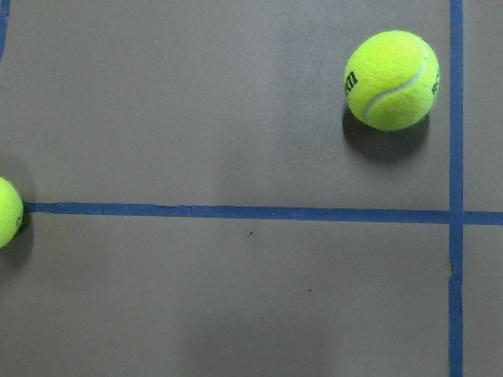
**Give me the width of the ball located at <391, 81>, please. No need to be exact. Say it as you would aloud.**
sixty-four millimetres

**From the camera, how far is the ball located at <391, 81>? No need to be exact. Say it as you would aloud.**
two hundred eighty-one millimetres

